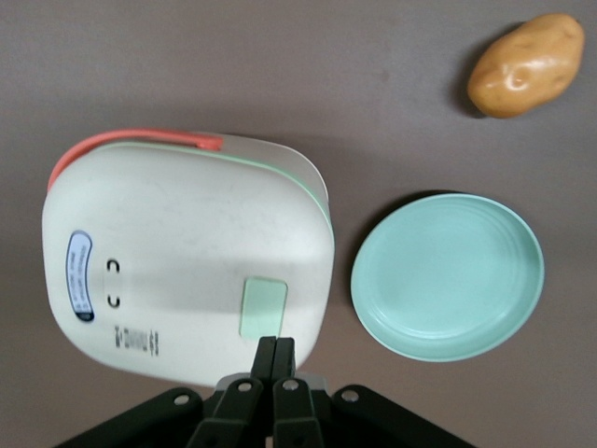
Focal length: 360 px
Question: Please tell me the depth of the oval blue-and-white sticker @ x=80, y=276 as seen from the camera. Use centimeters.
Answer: 21.9 cm, roughly.

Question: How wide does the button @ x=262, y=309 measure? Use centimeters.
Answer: Something like 2.5 cm.

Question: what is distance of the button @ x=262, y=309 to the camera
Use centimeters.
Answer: The button @ x=262, y=309 sits about 21.8 cm away.

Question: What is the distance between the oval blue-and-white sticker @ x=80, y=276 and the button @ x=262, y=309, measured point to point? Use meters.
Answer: Approximately 0.113 m.

